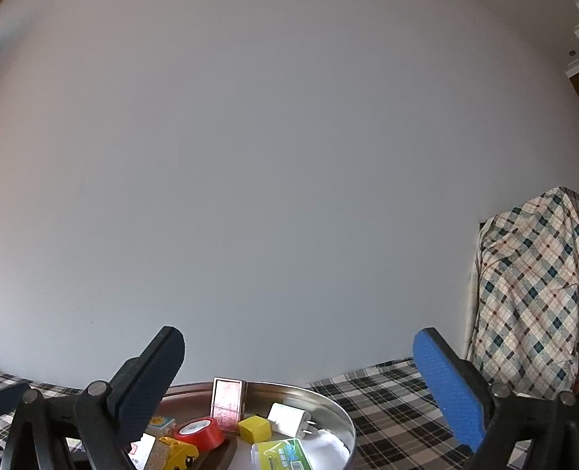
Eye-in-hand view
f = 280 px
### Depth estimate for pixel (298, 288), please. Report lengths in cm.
Around 48.8 centimetres.

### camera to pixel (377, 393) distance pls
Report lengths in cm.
Around 38.0 centimetres.

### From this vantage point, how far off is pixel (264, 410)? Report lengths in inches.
Around 12.6 inches.

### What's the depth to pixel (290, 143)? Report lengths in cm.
Around 51.9 centimetres.

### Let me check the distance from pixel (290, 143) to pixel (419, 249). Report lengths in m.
Around 0.347 metres.

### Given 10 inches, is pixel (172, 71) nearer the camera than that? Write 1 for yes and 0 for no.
0

